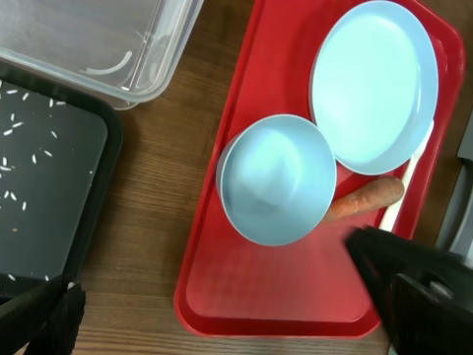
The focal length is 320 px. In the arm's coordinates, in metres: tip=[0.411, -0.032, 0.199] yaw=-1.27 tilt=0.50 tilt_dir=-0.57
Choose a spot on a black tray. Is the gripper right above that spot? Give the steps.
Black tray: pixel (40, 235)
Where the gripper would land: (144, 184)
Gap right in the image ≈ -0.083 m
Gap up in the image ≈ -0.037 m
Image right, in the arm's axes = (cos(yaw), sin(yaw)) = (cos(-1.27), sin(-1.27)) = (0.296, -0.955)
Image up, in the arm's axes = (-sin(yaw), cos(yaw)) = (0.955, 0.296)
Move = gap right × image right + gap up × image up = -0.083 × (0.296, -0.955) + (-0.037) × (0.955, 0.296) = (-0.060, 0.068) m
Target = tip + move = (0.411, -0.032) + (-0.060, 0.068) = (0.351, 0.036) m
Distance to move = √((-0.060)² + 0.068²) = 0.091 m
Lined up (within 0.02 m)? 0.091 ≥ 0.02, so no
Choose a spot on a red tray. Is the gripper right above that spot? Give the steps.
Red tray: pixel (257, 291)
Where the gripper would land: (144, 184)
Gap right in the image ≈ 0.116 m
Gap up in the image ≈ -0.126 m
Image right, in the arm's axes = (cos(yaw), sin(yaw)) = (cos(-1.27), sin(-1.27)) = (0.296, -0.955)
Image up, in the arm's axes = (-sin(yaw), cos(yaw)) = (0.955, 0.296)
Move = gap right × image right + gap up × image up = 0.116 × (0.296, -0.955) + (-0.126) × (0.955, 0.296) = (-0.086, -0.148) m
Target = tip + move = (0.411, -0.032) + (-0.086, -0.148) = (0.325, -0.180) m
Distance to move = √((-0.086)² + (-0.148)²) = 0.171 m
Lined up (within 0.02 m)? 0.171 ≥ 0.02, so no
